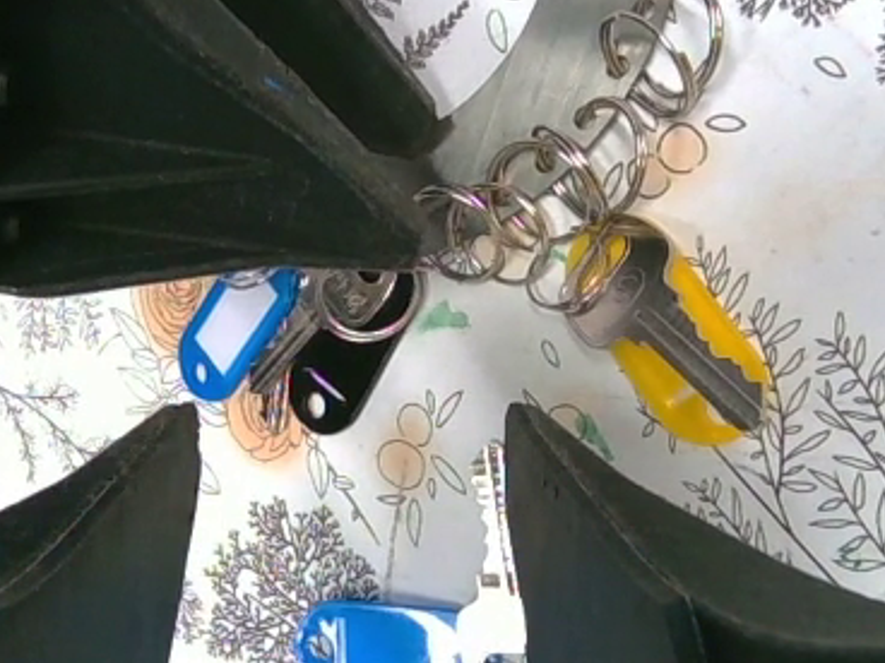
<question>For a viewer looking at a mirror reflection of this photo, which item sits on the right-hand side, the blue tag at 364,652 or the yellow-tagged key at 701,375?
A: the blue tag B: the yellow-tagged key</question>
<answer>A: the blue tag</answer>
<question>Would a gripper nudging the yellow-tagged key at 701,375 straight to the image's vertical midline push it left or right?
A: left B: right</question>
<answer>A: left</answer>
